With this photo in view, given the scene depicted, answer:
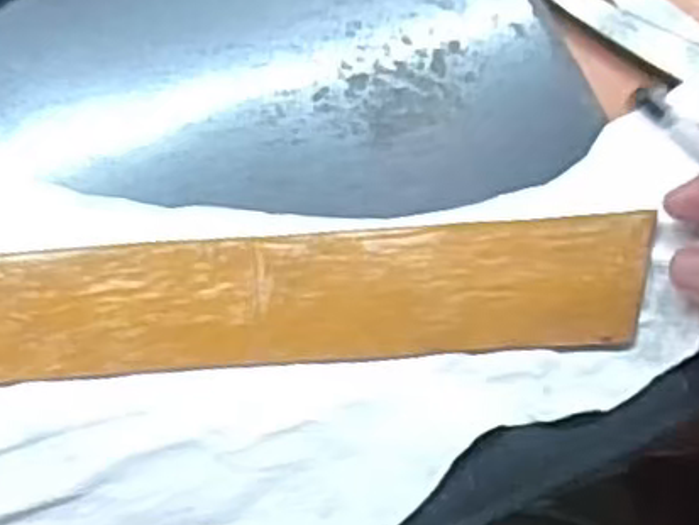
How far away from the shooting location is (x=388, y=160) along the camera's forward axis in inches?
14.56

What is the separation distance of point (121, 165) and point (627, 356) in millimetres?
185

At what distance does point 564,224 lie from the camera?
36.1 centimetres

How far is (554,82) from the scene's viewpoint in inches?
14.77

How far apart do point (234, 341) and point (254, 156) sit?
0.07m

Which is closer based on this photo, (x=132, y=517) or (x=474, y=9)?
(x=132, y=517)

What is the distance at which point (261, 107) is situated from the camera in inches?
14.49

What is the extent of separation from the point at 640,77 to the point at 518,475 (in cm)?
15.1

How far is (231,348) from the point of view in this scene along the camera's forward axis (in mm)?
352

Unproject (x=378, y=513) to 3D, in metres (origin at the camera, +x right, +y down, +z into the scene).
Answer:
(0.009, 0.083, 0.343)

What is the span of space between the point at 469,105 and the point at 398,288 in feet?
0.24

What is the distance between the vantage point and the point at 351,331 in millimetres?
354

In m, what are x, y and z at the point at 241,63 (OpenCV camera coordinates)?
(-0.039, -0.071, 0.371)

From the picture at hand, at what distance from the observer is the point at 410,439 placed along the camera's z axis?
0.35 m

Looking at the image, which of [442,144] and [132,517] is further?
[442,144]

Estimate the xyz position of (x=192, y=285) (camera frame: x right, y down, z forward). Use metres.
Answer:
(-0.054, 0.008, 0.353)

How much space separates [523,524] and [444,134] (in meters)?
0.19

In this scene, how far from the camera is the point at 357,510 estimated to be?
1.125ft

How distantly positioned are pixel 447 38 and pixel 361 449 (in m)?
0.15

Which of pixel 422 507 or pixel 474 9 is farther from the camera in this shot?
pixel 474 9

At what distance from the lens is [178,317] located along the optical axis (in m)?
0.35
